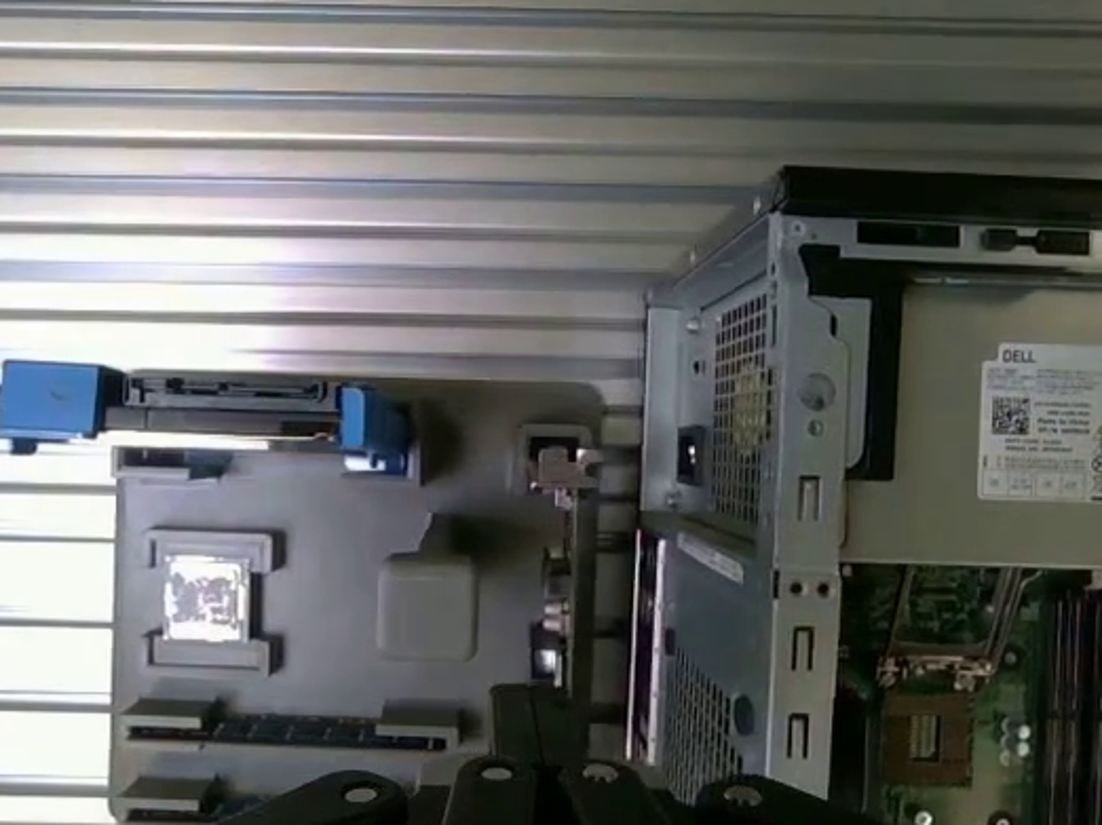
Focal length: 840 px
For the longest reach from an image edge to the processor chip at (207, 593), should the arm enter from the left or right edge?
right
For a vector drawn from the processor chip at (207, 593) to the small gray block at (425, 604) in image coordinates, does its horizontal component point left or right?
right
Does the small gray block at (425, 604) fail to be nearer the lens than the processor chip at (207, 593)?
no
